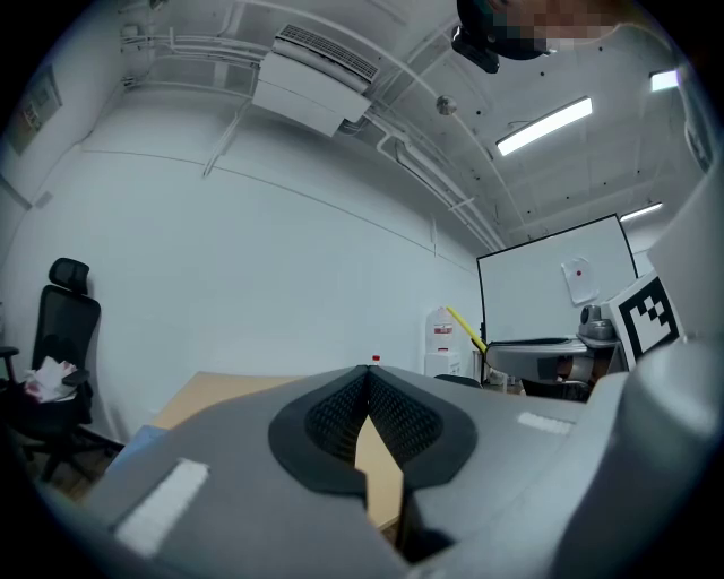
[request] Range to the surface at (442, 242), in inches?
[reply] 92.3 inches
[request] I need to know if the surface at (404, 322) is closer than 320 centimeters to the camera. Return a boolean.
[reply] true
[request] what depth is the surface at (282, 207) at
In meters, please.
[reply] 1.103 meters
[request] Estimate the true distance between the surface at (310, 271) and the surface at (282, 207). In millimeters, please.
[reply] 523 millimeters
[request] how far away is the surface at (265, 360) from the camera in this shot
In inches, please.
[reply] 34.9 inches
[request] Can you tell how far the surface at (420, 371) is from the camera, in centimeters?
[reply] 162.2 centimeters
